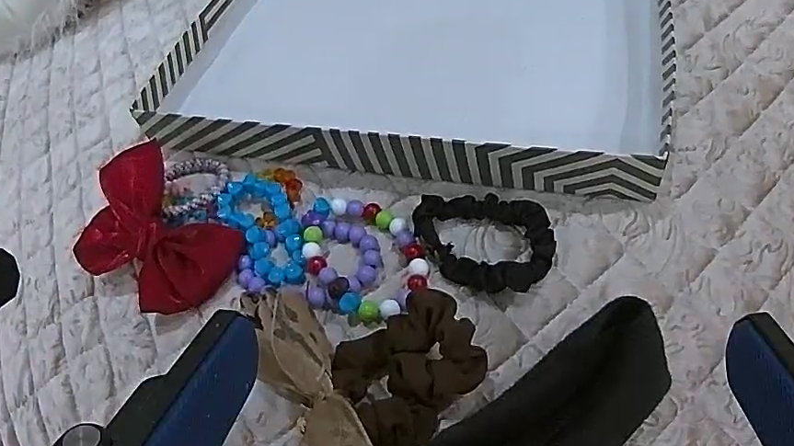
Would you mind estimating how wide the black scrunchie seen at x=476, y=275 is?
(A) 3.4 centimeters
(B) 6.1 centimeters
(C) 1.0 centimeters
(D) 1.9 centimeters
Answer: B
